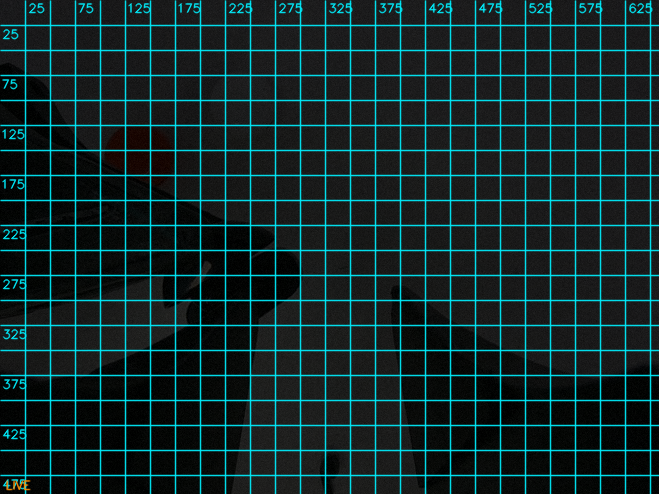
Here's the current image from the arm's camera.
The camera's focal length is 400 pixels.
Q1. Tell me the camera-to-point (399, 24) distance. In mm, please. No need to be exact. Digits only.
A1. 301

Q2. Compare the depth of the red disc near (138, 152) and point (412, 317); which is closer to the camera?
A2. point (412, 317)

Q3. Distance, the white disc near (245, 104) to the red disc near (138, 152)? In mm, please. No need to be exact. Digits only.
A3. 85

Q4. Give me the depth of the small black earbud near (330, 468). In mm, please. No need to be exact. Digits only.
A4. 290

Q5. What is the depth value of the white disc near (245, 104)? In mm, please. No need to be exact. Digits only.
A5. 286

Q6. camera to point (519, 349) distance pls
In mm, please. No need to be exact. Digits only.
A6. 292

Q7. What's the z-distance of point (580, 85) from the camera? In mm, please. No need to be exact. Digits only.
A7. 295

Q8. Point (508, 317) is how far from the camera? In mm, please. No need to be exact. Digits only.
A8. 293

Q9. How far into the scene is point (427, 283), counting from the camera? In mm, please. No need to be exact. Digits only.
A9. 296

